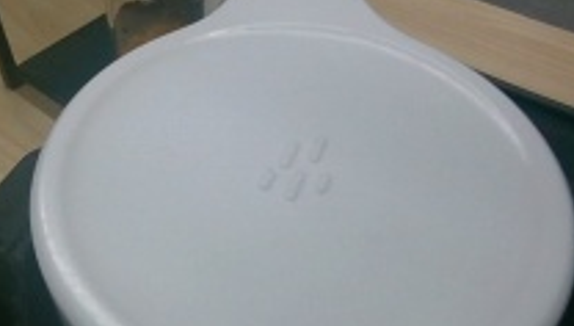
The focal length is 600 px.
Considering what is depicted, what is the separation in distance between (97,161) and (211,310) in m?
0.026

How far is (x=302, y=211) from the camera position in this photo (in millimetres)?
74

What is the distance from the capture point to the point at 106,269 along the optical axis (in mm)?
66

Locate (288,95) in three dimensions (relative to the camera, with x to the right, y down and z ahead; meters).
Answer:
(0.000, -0.010, 0.087)

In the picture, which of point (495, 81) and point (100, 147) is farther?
point (495, 81)

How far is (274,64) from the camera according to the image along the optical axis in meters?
0.091

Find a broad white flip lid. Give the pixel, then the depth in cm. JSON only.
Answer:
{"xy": [304, 222], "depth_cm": 7.4}

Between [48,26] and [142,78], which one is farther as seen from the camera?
[48,26]

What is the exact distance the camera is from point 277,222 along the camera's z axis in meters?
0.073

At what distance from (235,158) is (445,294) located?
0.030 metres

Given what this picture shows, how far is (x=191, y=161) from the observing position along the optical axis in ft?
0.256

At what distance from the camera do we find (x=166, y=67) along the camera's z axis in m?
0.089

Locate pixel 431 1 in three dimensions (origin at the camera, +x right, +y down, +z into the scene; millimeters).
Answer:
(134, -152, 574)

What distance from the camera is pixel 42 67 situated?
1.532ft

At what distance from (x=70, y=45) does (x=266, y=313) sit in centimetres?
47.7

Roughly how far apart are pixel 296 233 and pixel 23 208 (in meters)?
0.036

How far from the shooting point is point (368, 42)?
9.5 centimetres
